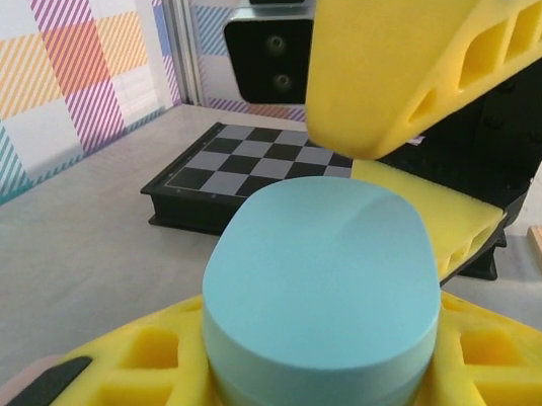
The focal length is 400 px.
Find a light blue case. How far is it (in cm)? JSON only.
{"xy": [322, 294], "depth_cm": 5.9}
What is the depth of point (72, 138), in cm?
57.8
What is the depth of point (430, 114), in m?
0.069
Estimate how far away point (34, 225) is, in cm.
43.1
